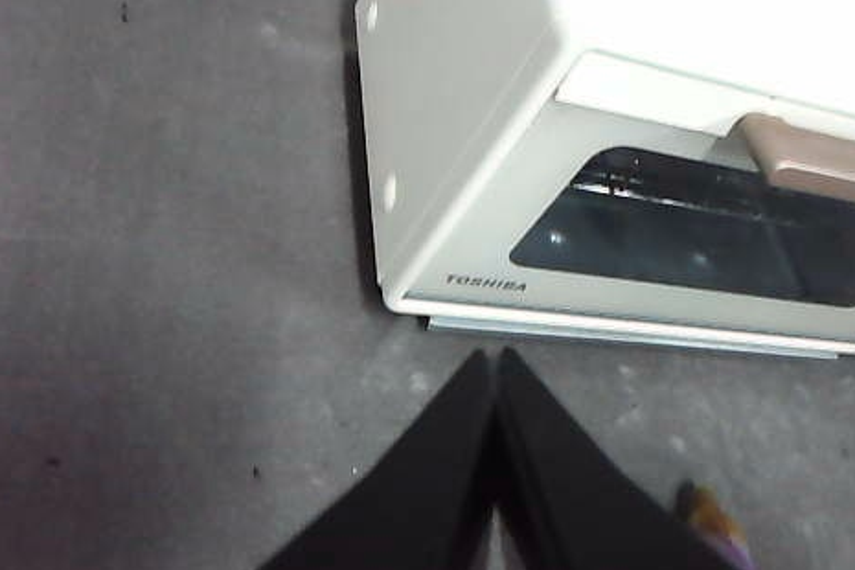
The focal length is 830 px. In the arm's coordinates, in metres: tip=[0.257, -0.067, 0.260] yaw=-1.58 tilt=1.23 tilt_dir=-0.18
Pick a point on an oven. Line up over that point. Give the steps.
Oven: at (666, 22)
Going straight down, the gripper lands: below the picture
Gap right in the picture ≈ 0.071 m
Gap up in the picture ≈ 0.168 m
Picture right, in the arm's axes = (cos(yaw), sin(yaw)) = (cos(-1.58), sin(-1.58)) = (-0.009, -1.000)
Picture up, in the arm's axes = (-sin(yaw), cos(yaw)) = (1.000, -0.009)
Move = gap right · picture right + gap up · picture up = 0.071 · (-0.009, -1.000) + 0.168 · (1.000, -0.009) = (0.167, -0.073) m
Target = tip + move = (0.257, -0.067) + (0.167, -0.073) = (0.424, -0.140) m
Distance to move = √(0.167² + (-0.073)²) = 0.182 m
Lined up already (within 0.02 m)? 0.182 ≥ 0.02, so no
